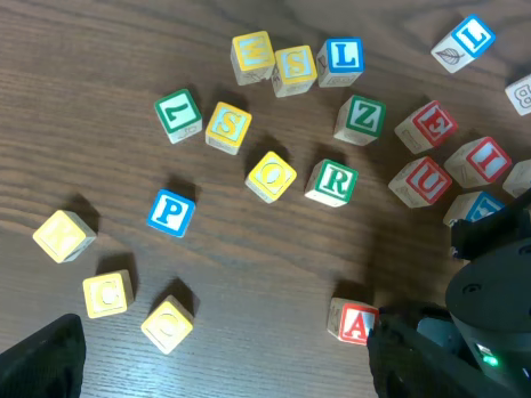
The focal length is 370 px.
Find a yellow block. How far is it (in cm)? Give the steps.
Position in the image: (109, 286)
Endpoints: (104, 274), (112, 314)
Size in the image = √((112 − 104)² + (314 − 274)²) = 41 px
True size ≈ 3.1 cm
Distance from the camera = focal length × true size ÷ size in the image = 370 × 3.1 ÷ 41 = 28.0 cm
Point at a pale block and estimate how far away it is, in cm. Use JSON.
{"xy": [479, 163], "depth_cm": 30.5}
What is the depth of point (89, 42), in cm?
33.2
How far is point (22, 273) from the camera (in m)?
0.311
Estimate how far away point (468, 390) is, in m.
0.061
